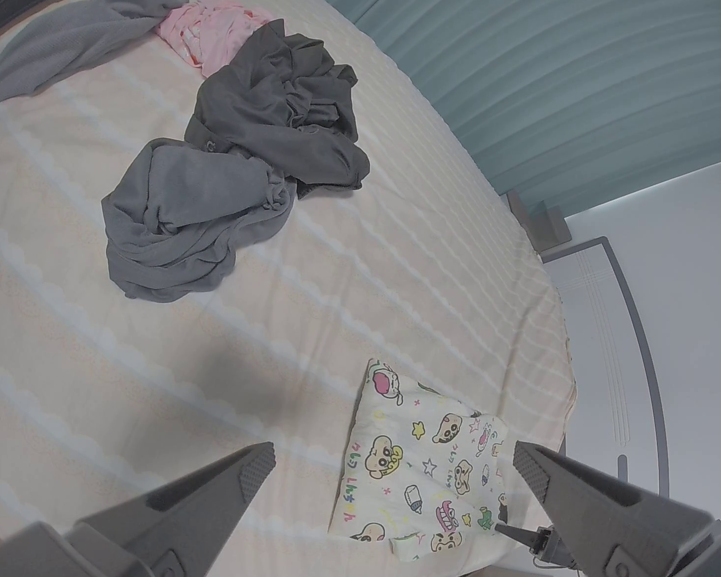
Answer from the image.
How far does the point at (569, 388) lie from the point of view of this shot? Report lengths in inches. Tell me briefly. The point at (569, 388) lies at roughly 26.9 inches from the camera.
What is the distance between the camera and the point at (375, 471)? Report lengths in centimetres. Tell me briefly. In camera coordinates, the point at (375, 471) has a depth of 22.0 centimetres.
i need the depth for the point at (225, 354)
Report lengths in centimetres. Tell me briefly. From the viewpoint of this photo, the point at (225, 354) is 21.0 centimetres away.
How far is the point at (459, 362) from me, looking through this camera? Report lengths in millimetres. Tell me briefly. From the lens, the point at (459, 362) is about 435 millimetres away.
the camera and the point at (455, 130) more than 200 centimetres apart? No.
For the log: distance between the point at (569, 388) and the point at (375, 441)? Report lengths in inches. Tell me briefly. The straight-line distance between the point at (569, 388) and the point at (375, 441) is 34.5 inches.
